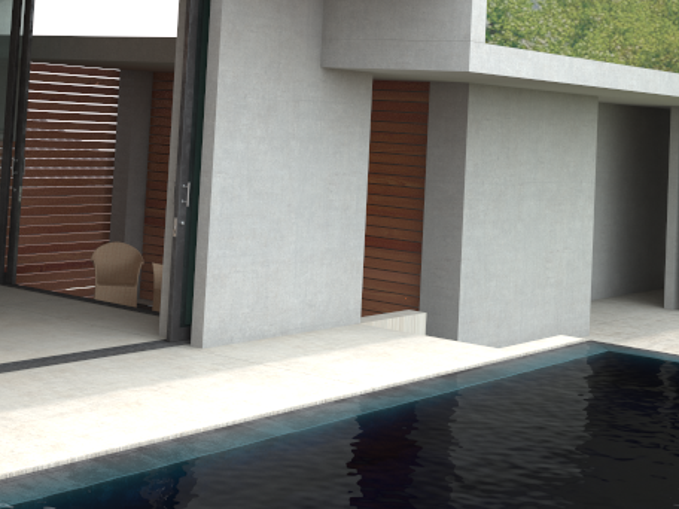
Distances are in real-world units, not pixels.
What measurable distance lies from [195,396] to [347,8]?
4105 mm

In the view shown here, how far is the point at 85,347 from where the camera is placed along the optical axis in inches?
406

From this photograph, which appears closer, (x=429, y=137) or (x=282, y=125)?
(x=282, y=125)

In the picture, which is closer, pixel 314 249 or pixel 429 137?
pixel 314 249

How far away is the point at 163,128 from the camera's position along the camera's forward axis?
16883mm

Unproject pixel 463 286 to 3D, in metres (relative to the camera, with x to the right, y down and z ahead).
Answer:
(1.29, 0.31, 14.28)

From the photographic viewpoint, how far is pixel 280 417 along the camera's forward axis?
28.5 ft

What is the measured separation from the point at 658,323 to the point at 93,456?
12.5 metres

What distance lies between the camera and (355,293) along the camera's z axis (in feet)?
41.2

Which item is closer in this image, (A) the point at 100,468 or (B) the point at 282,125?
(A) the point at 100,468

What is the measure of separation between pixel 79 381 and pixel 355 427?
200 centimetres

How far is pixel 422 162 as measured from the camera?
14.7m

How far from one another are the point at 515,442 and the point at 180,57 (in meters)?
4.27

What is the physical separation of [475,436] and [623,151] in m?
13.5

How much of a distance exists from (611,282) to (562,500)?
46.8 ft

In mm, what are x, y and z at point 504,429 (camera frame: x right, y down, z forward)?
(1033, 1084, 8858)

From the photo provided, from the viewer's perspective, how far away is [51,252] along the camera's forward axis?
1642 cm

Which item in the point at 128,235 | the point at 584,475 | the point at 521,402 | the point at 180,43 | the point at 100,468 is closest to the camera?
the point at 100,468

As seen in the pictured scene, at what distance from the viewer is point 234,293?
36.3 ft

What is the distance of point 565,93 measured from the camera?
15.9m

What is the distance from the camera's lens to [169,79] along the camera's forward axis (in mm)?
16775

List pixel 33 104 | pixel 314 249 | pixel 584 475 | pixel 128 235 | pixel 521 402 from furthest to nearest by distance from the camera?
pixel 128 235 → pixel 33 104 → pixel 314 249 → pixel 521 402 → pixel 584 475

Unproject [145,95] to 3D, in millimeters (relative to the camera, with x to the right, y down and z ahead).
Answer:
(-2507, -2023, 16867)
